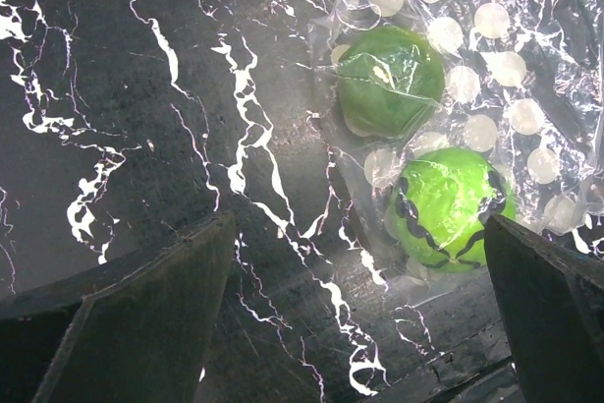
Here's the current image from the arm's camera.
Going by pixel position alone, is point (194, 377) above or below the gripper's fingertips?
below
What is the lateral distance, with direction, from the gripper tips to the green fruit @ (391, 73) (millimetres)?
right: 19
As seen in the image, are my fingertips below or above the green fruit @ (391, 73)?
below
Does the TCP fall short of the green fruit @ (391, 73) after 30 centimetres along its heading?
no
